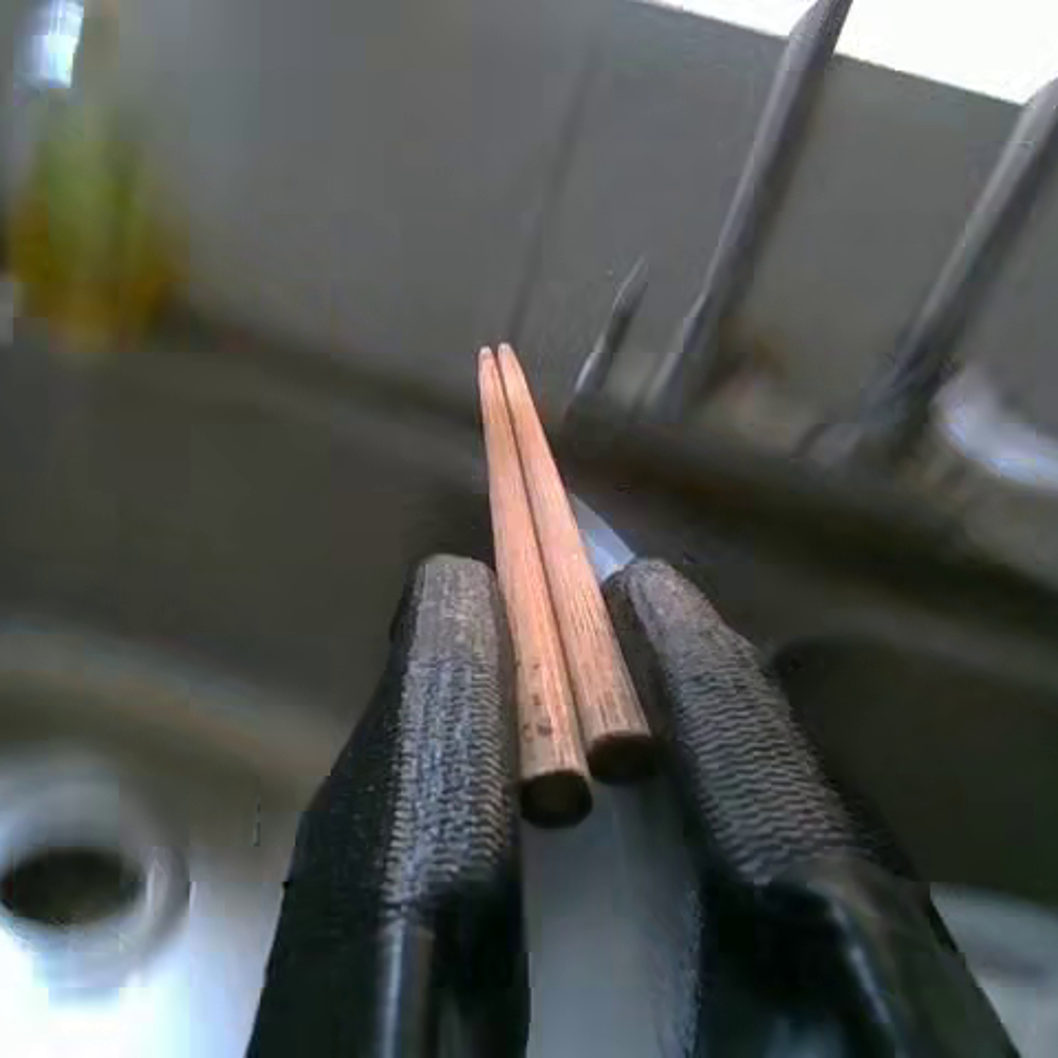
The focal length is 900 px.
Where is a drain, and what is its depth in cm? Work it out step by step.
Location: (67, 887)
Edge pixels: (66, 847), (66, 929)
Span in pixels = 929 - 847 = 82 px
Real span ≈ 3.9 cm
Depth = focal length * real span / span in pixels = 900 * 3.9 / 82 = 42.8 cm
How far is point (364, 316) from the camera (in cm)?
47.6
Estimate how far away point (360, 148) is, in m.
0.441
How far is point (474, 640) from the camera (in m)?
0.080
